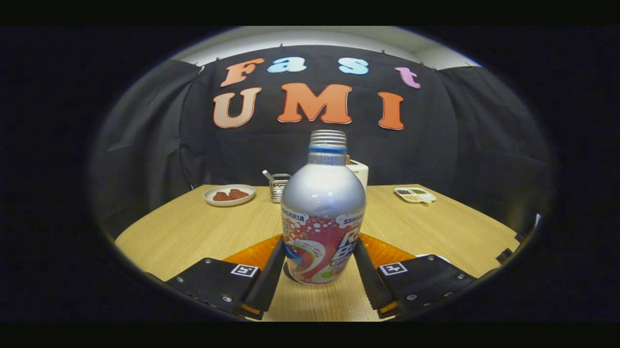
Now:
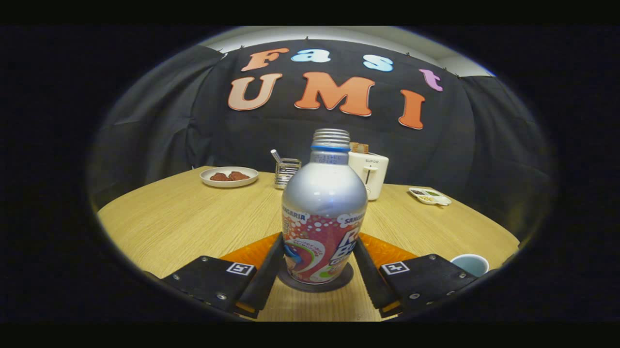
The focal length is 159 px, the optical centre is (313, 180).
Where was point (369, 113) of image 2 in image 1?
[349, 120]
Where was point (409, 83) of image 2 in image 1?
[386, 84]
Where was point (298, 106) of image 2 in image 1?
[281, 120]
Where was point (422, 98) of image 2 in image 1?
[400, 98]
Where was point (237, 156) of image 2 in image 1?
[232, 173]
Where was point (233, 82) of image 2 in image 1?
[215, 99]
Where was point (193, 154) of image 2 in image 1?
[190, 174]
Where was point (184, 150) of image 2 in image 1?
[180, 171]
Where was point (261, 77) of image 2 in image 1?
[241, 92]
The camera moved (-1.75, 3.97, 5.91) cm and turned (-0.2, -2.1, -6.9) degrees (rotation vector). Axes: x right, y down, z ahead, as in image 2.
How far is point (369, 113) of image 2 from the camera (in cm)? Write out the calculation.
In image 1: (349, 120)
Lens distortion: too large to triangulate
Depth ≈ 63.1 cm
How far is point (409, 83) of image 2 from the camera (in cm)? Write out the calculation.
In image 1: (386, 84)
Lens distortion: too large to triangulate
Depth ≈ 53.9 cm
